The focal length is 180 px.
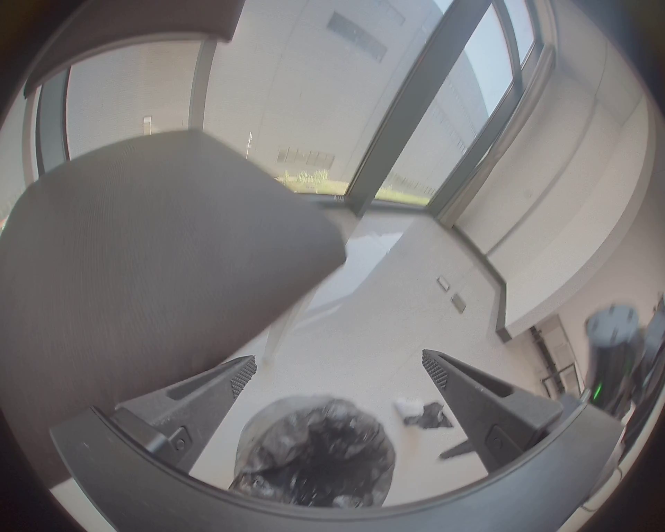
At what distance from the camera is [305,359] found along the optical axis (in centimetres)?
49.2

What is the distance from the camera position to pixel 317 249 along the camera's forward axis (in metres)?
0.134

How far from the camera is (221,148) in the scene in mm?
186

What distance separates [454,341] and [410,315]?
33.1 centimetres

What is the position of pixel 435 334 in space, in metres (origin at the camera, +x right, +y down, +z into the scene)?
(0.499, 0.329, 0.771)

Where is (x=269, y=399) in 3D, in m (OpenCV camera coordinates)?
(-0.161, 0.341, 0.382)

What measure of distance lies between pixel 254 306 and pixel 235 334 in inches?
0.71

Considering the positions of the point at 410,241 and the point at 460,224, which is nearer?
the point at 410,241

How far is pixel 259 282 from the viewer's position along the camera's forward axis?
97mm

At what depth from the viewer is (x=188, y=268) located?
80mm

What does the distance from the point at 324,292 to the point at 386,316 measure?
286mm

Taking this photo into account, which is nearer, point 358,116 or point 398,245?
point 358,116

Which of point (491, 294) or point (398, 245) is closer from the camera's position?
point (398, 245)

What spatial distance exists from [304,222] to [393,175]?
142.7 centimetres

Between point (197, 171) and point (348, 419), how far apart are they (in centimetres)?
36.9

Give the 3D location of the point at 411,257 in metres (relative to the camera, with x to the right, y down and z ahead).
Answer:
(0.541, -0.068, 1.163)

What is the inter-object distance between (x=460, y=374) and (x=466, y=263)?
2.107 meters

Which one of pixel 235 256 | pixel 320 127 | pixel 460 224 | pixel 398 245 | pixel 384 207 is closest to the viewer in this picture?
pixel 235 256

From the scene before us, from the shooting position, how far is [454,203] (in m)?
1.867

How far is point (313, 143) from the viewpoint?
2.548ft

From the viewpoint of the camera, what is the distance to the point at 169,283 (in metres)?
0.071

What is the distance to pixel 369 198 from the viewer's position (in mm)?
1083

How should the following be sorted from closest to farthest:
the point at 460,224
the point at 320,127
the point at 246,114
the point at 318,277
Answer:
the point at 318,277 → the point at 246,114 → the point at 320,127 → the point at 460,224
